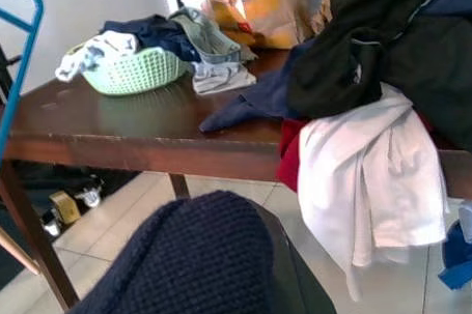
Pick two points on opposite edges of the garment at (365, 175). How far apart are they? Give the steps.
True span ≈ 15.7 cm
Edge pixels: (333, 117), (405, 249)
Span in the image = √((405 − 333)² + (249 − 117)²) = 150 px
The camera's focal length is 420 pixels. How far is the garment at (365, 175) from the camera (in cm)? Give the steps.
Depth = focal length × true span / span in the image = 420 × 15.7 / 150 = 44.0 cm
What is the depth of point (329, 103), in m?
0.443
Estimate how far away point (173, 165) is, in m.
0.607
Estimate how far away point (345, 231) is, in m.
0.451
